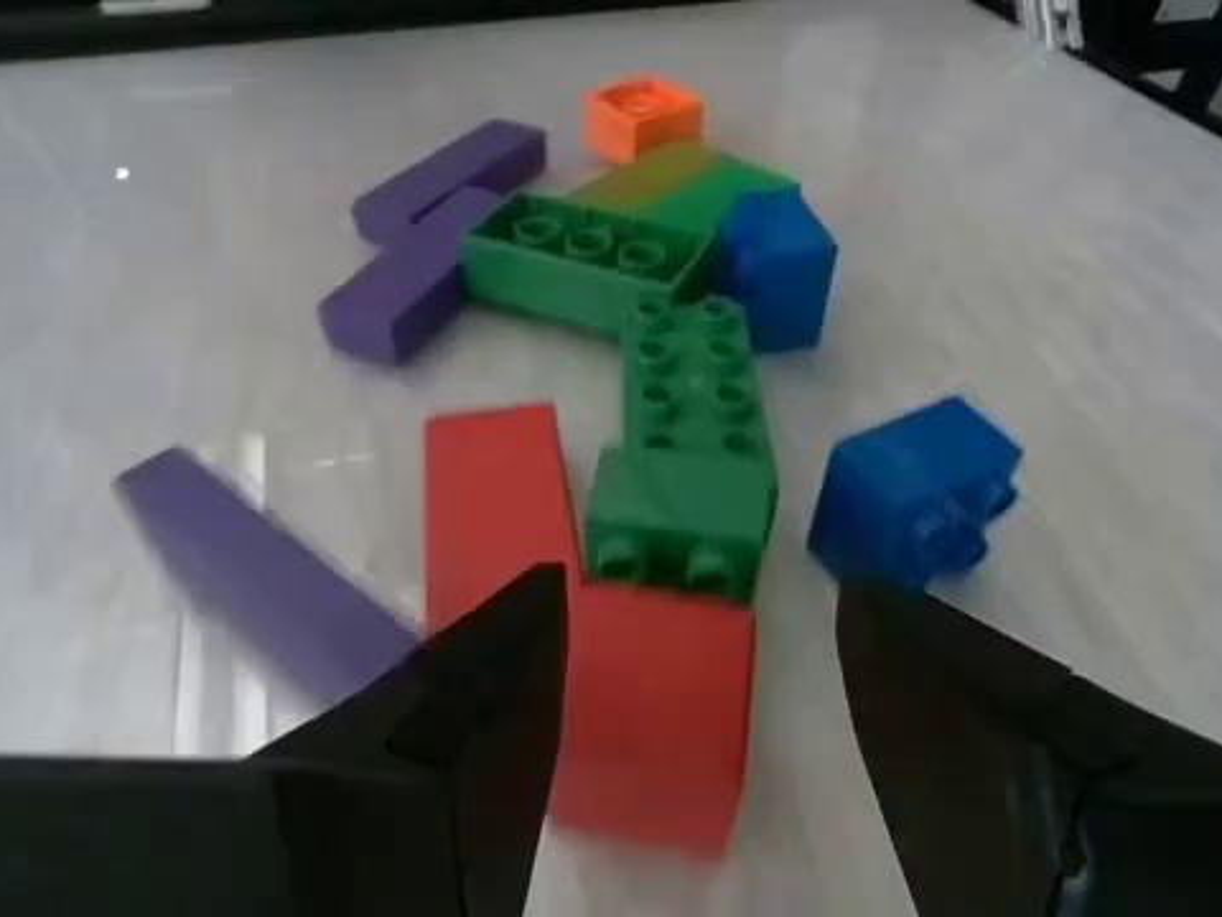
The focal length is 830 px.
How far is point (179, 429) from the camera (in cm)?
21.1
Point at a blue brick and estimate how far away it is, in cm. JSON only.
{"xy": [917, 487], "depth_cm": 15.2}
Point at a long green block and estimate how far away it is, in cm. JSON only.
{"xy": [566, 263], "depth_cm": 22.0}
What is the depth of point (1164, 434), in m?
0.208
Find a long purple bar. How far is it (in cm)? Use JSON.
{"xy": [390, 306], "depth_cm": 22.1}
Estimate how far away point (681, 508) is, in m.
0.149
